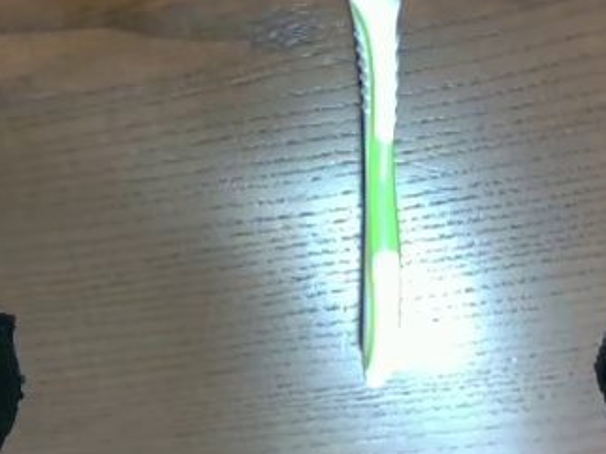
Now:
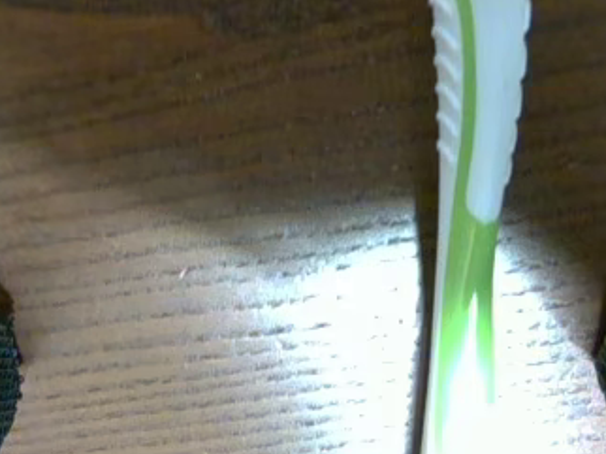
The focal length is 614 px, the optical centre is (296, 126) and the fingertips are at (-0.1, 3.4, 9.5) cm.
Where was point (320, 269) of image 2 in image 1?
[304, 180]
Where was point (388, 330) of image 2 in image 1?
[344, 216]
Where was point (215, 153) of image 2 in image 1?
[248, 112]
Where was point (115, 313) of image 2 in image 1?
[189, 206]
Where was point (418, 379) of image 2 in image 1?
[363, 249]
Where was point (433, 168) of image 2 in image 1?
[363, 120]
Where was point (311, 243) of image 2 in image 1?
[299, 163]
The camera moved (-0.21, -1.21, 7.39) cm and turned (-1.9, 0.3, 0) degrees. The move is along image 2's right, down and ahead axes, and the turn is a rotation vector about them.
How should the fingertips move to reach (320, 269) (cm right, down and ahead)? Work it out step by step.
In image 1: (304, 180)
Lens distortion: small
Corrected for the turn = (304, 180) rotated by (1.9, -0.3, 0) degrees = (301, 160)
Disparity in y = 160 - 269 = -109 px
Pixels from centre = 160 - 126 = 34 px
Depth = (focal length * move down - pixels from centre * move ahead) / disparity = (614 * (-1.21) - 34 * 7.39) / (-109) = (-742.94 - 251.26) / (-109) = -994.2 / (-109) = 9.1 cm
Right of the camera = (x - centre x) * depth / focal length = (320 - 296) * 9.1 / 614 = 0.4 cm
Down from the camera = (y - centre y) * depth / focal length = (269 - 126) * 9.1 / 614 = 2.1 cm
From the fingertips = (right, down, depth) - fingertips = (0.4, 2.1, 9.1) - (-0.1, 3.4, 9.5) = (0.5, -1.3, -0.4) cm
If I closed now, would that point be between the fingertips? maybe
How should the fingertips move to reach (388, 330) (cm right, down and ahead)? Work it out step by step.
In image 1: (344, 216)
Lens distortion: small
Corrected for the turn = (344, 216) rotated by (1.9, -0.3, 0) degrees = (341, 195)
Disparity in y = 195 - 330 = -135 px
Pixels from centre = 195 - 126 = 69 px
Depth = (focal length * move down - pixels from centre * move ahead) / disparity = (614 * (-1.21) - 69 * 7.39) / (-135) = (-742.94 - 509.91) / (-135) = -1252.85 / (-135) = 9.3 cm
Right of the camera = (x - centre x) * depth / focal length = (388 - 296) * 9.3 / 614 = 1.4 cm
Down from the camera = (y - centre y) * depth / focal length = (330 - 126) * 9.3 / 614 = 3.1 cm
From the fingertips = (right, down, depth) - fingertips = (1.4, 3.1, 9.3) - (-0.1, 3.4, 9.5) = (1.5, -0.3, -0.2) cm
If I closed now, would that point be between the fingertips? yes
